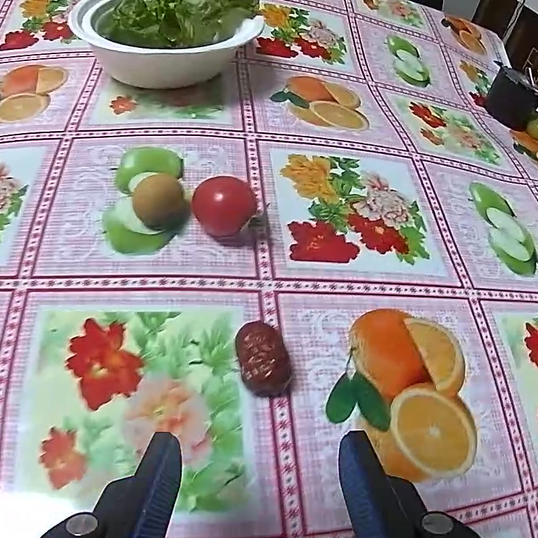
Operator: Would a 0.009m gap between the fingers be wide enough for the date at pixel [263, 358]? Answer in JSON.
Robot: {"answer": false}
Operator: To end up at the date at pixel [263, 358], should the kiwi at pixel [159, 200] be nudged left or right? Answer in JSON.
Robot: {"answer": "right"}
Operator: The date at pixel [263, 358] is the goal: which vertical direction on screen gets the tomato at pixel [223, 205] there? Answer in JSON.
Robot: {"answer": "down"}
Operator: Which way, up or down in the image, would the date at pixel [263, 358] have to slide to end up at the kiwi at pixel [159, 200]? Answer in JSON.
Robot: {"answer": "up"}
